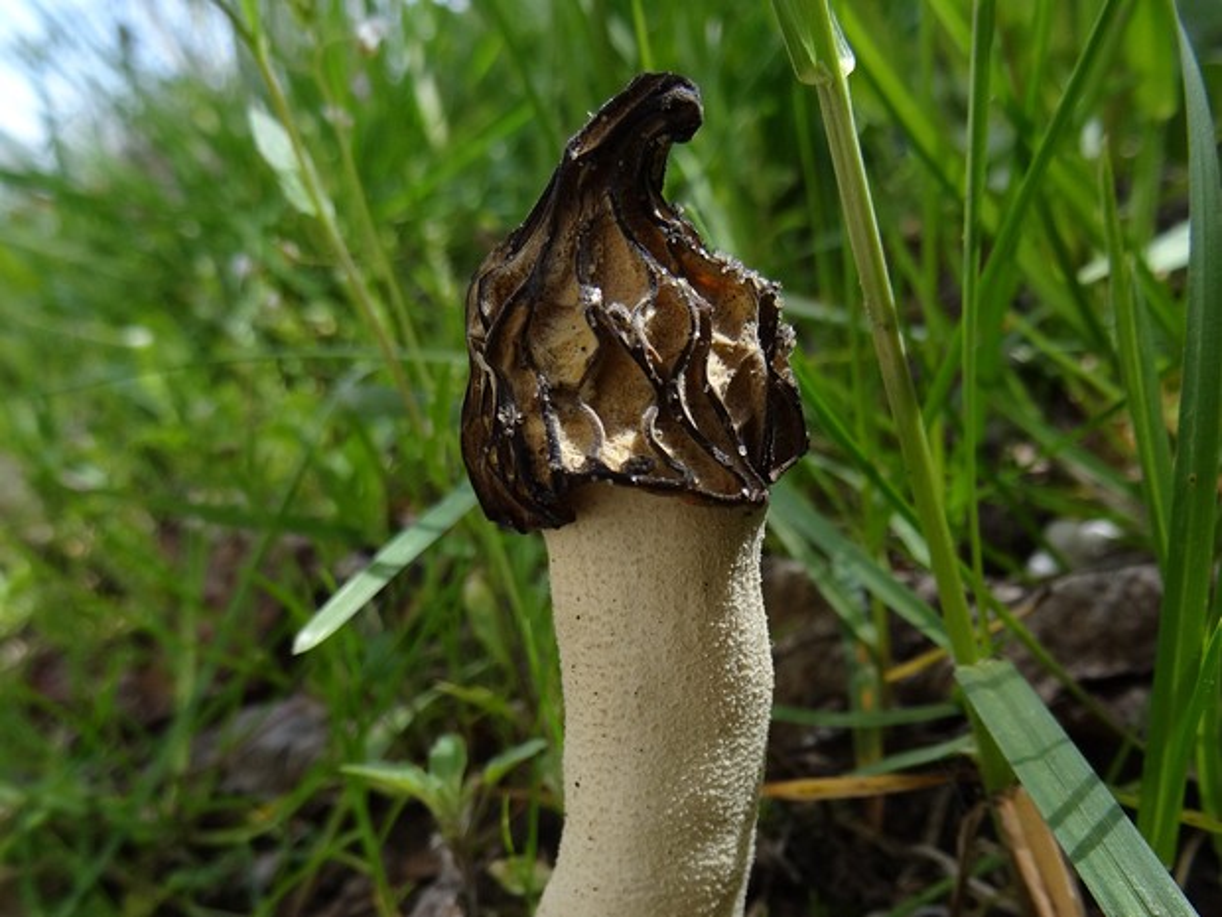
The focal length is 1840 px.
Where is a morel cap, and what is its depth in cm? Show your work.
Pixel: (623, 338)
Opposite edges: (623, 484), (639, 77)
Size in pixels = sqrt((639 - 623)^2 + (484 - 77)^2) = 407 px
Actual size ≈ 3.6 cm
Distance from the camera = focal length * actual size / size in pixels = 1840 * 3.6 / 407 = 16.3 cm
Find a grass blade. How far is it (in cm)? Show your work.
Pixel: (1136, 369)
Opposite edges: (1104, 156), (1163, 563)
Size in pixels = sqrt((1163 - 1104)^2 + (563 - 156)^2) = 411 px
Actual size ≈ 4.0 cm
Distance from the camera = focal length * actual size / size in pixels = 1840 * 4.0 / 411 = 17.9 cm
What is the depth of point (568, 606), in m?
0.175
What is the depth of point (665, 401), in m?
0.162
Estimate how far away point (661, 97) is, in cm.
16.2
